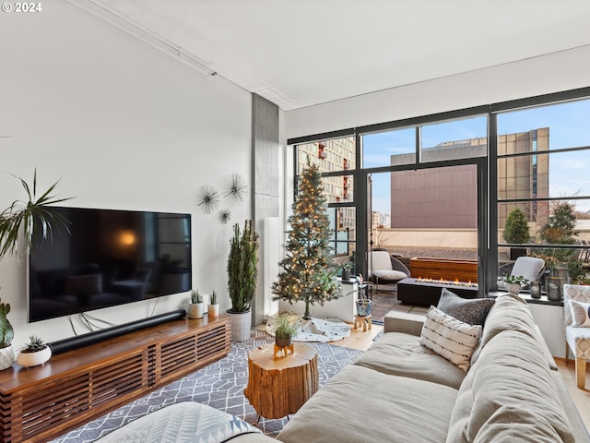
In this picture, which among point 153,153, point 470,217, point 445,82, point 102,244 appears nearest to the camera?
point 102,244

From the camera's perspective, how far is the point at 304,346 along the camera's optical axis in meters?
2.76

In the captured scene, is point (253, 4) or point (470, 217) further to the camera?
point (470, 217)

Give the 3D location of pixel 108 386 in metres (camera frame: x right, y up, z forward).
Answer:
(-1.45, -1.27, 2.61)

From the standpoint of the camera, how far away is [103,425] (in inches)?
97.0

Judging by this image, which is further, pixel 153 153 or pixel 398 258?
pixel 398 258

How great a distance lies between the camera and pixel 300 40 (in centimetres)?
365

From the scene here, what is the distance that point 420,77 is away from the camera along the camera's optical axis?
15.0ft

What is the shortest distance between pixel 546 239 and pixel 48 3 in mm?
5601

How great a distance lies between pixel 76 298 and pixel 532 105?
207 inches

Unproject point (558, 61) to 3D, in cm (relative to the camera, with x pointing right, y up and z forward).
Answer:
(305, 185, 389)

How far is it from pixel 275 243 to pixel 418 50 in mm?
3269

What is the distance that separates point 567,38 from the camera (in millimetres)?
3611

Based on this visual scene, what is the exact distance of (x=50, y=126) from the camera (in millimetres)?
2830

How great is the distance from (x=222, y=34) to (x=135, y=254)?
95.5 inches

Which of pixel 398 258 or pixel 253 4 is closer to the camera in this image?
pixel 253 4

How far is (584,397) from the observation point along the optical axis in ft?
9.46

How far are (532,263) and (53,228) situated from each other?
16.5 feet

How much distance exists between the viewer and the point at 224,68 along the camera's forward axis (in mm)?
4297

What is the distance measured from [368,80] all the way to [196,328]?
384 centimetres

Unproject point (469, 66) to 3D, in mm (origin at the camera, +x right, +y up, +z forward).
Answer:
(2213, 1956, 4262)

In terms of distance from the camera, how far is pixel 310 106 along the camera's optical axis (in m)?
5.59

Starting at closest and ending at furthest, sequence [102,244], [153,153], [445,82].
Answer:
[102,244] → [153,153] → [445,82]
